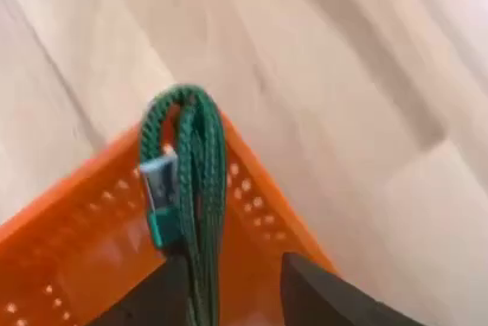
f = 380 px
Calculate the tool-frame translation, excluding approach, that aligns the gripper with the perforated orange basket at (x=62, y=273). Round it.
8 centimeters to the left and 4 centimeters down.
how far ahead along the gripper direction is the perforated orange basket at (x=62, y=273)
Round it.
6 centimeters.
